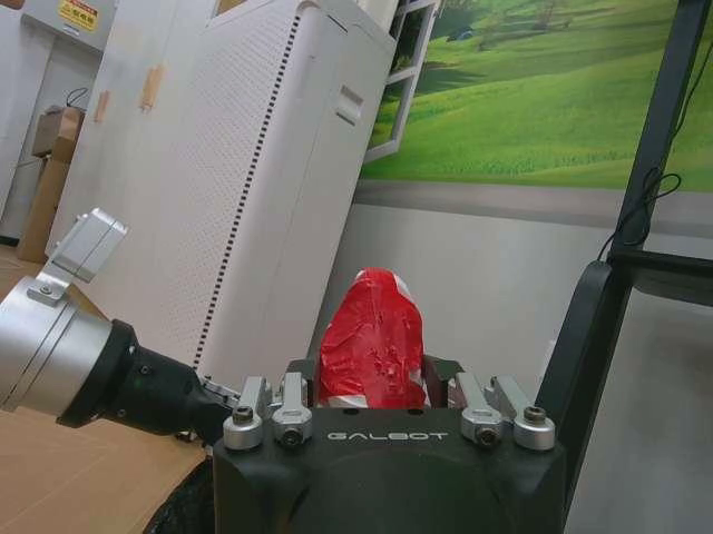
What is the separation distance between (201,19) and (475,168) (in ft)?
3.363

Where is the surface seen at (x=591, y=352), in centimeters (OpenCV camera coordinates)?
(40.7, 13.9, 72.5)

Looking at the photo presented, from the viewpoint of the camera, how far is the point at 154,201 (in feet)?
4.544

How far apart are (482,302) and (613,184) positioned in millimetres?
376

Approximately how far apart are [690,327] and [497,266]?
0.393 metres

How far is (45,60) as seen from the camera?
260.6 cm

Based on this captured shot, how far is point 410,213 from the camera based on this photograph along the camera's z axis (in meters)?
1.272

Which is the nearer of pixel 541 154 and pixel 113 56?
pixel 541 154

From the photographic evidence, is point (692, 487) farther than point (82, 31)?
No

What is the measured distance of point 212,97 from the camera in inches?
43.90

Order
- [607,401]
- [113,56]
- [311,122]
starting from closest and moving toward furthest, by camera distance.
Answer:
[607,401] < [311,122] < [113,56]

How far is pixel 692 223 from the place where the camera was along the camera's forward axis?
0.781 meters

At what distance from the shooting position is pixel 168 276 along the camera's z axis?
42.60 inches

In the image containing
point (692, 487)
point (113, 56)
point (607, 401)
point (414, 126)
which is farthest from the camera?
point (113, 56)

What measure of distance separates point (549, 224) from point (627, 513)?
576 mm

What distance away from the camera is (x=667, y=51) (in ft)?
2.410

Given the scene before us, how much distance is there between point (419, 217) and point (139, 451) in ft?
2.919

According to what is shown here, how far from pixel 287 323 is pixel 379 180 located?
1.958 feet

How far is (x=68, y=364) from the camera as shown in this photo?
0.808 feet

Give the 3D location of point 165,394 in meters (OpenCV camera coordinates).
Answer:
(-0.118, 0.080, 0.277)

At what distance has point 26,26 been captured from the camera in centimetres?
252.2

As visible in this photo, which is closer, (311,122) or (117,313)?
(311,122)

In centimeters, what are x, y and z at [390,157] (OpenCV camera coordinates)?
(13.0, -35.7, 137.5)
